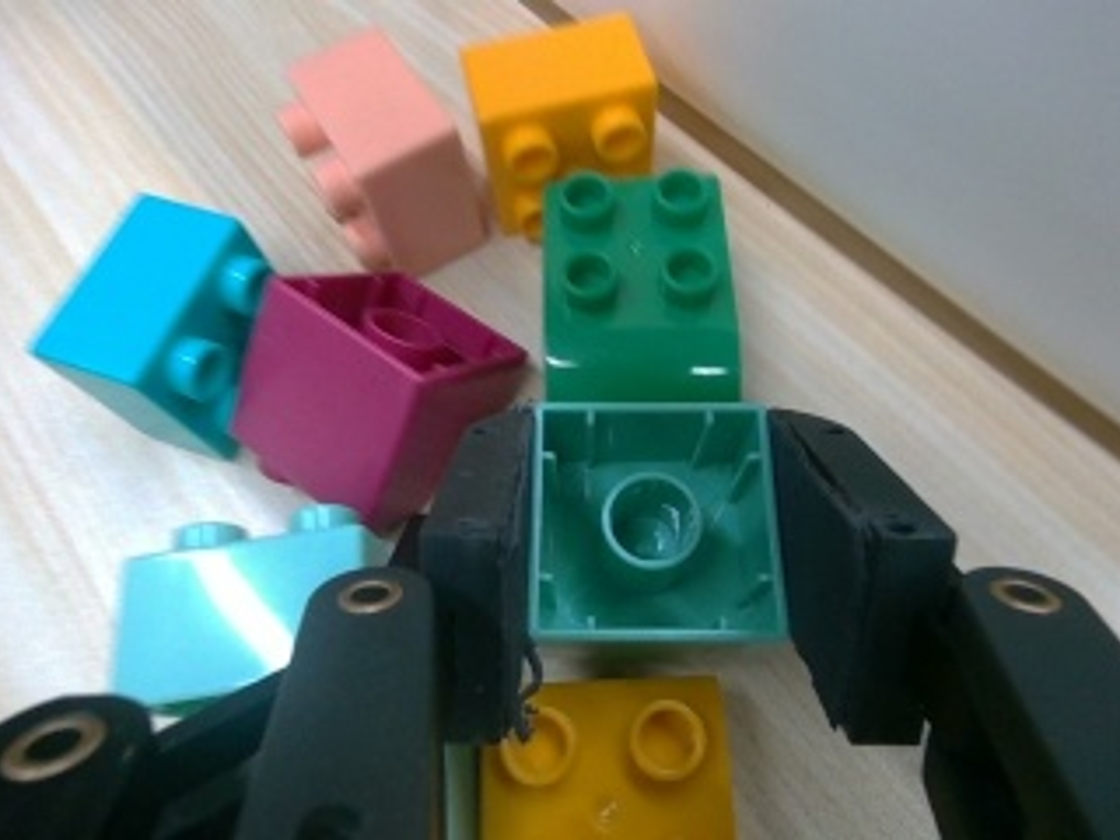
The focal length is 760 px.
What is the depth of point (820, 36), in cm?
11.4
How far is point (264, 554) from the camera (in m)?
0.10
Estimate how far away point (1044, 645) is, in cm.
6.1
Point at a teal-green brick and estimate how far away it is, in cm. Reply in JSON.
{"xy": [652, 523], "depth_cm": 10.1}
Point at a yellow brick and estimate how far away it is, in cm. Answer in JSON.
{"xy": [614, 761], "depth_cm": 9.5}
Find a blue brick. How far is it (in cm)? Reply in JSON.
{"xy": [148, 327], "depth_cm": 11.3}
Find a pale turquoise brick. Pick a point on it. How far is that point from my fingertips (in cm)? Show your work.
Where the fingertips would meet: at (643, 463), depth ≈ 11.2 cm
Pale turquoise brick: at (229, 603), depth ≈ 9.5 cm
Ahead = object depth - fingertip depth = 9.5 - 11.2 = -1.7 cm
Right of the fingertips ≈ -5.3 cm
Down from the fingertips ≈ 1.7 cm
Straight-line distance = sqrt(ahead^2 + right^2 + down^2) = sqrt((-1.7)^2 + (-5.3)^2 + 1.7^2) = 5.8 cm
